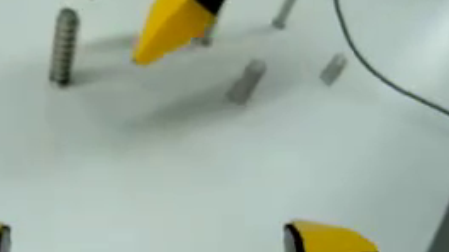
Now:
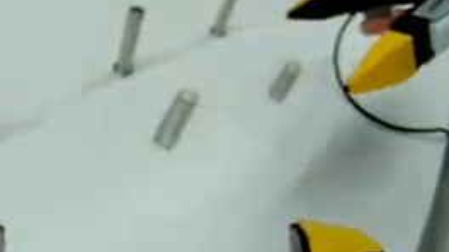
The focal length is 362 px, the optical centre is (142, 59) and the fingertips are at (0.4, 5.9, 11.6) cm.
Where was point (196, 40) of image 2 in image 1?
[262, 27]
